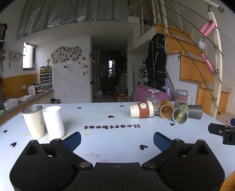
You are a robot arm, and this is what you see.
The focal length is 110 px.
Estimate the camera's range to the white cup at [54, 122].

The depth is 0.278 metres.

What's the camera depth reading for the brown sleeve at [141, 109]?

Roughly 0.441 metres.

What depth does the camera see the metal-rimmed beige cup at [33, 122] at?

It's roughly 0.261 metres from the lens.

